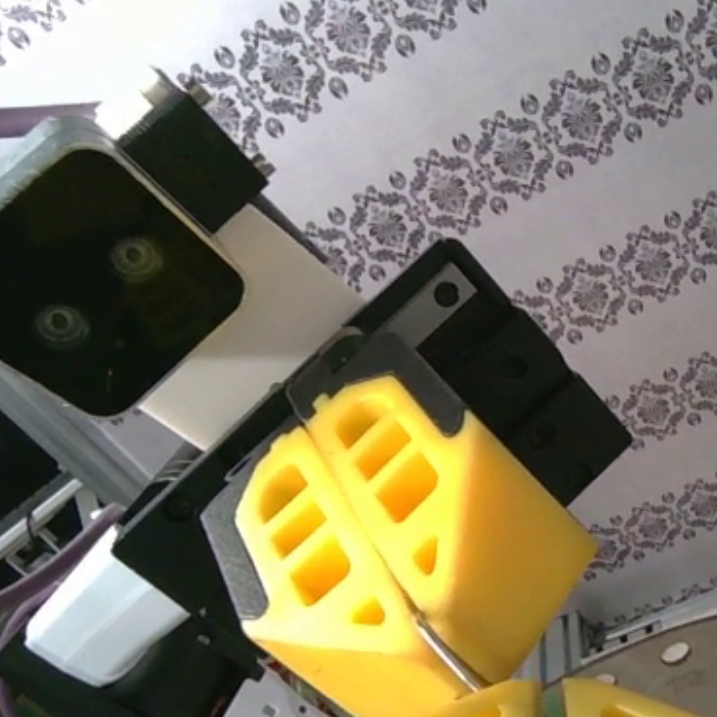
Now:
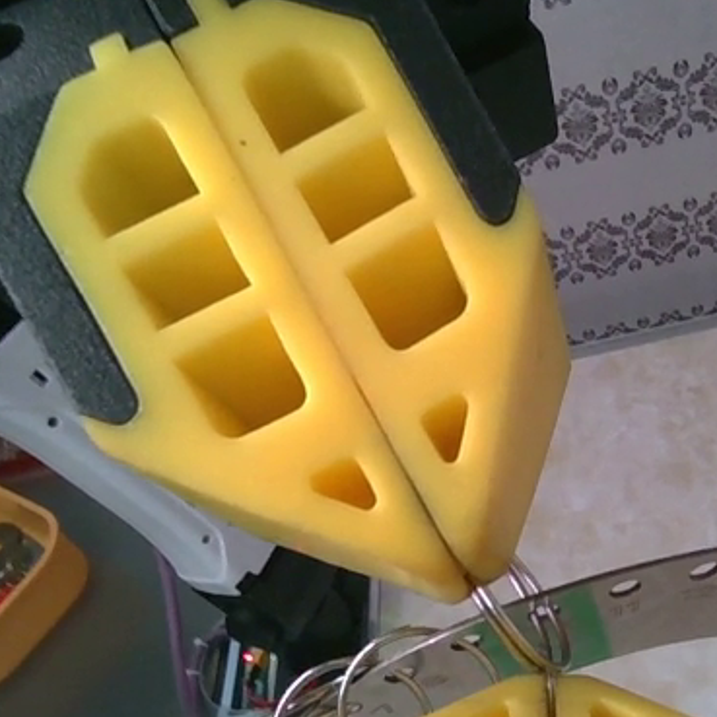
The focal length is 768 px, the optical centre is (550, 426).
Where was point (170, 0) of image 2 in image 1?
moved
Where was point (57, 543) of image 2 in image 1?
out of view
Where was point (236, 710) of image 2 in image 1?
out of view
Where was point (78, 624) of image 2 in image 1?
out of view
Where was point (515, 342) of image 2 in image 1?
moved
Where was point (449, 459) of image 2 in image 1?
moved
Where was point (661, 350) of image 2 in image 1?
out of view
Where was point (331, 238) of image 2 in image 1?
moved
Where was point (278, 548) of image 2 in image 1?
out of view
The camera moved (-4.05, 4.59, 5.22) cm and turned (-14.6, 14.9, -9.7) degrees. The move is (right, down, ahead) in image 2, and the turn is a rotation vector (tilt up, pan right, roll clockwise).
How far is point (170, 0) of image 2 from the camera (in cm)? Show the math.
Same point in image 1: it moved, so can't triangulate
Estimated depth ≈ 7.9 cm
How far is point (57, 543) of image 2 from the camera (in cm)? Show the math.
Same point in image 1: out of view, so can't triangulate
Estimated depth ≈ 65.4 cm
